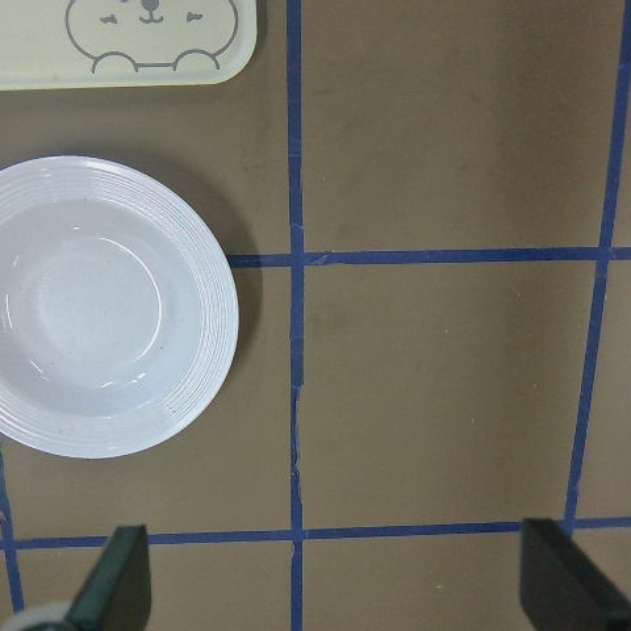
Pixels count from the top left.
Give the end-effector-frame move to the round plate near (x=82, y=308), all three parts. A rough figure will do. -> From the current fingertip position, the round plate near (x=82, y=308) is reached by moving 7 inches to the left, 1 inch up and 12 inches forward.
